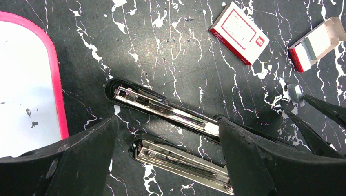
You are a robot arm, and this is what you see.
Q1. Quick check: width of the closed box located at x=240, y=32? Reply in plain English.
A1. Around 4.2 centimetres, I'd say.

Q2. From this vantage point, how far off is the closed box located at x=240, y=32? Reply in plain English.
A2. Its depth is about 20.8 centimetres.

